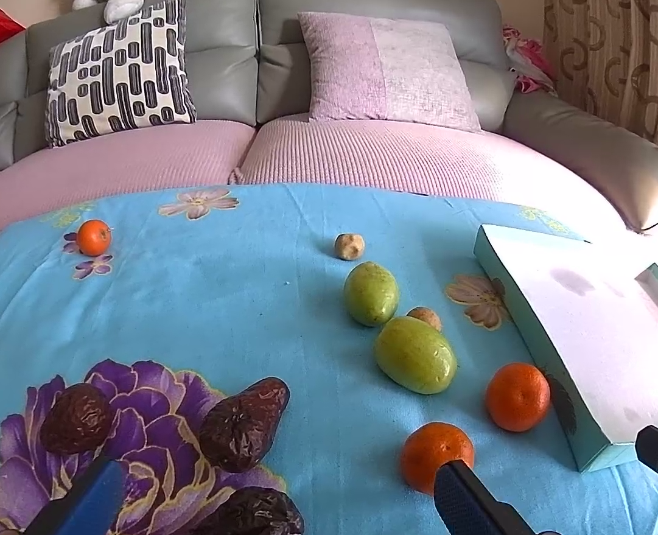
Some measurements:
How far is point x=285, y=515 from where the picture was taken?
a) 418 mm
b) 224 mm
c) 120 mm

c

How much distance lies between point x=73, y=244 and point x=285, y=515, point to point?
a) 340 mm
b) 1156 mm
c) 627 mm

a

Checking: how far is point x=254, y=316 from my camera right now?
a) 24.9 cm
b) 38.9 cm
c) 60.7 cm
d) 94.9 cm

a

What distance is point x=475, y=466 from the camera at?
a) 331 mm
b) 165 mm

b

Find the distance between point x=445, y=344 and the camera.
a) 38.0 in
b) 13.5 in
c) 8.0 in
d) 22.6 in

c

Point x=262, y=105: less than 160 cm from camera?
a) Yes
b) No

a

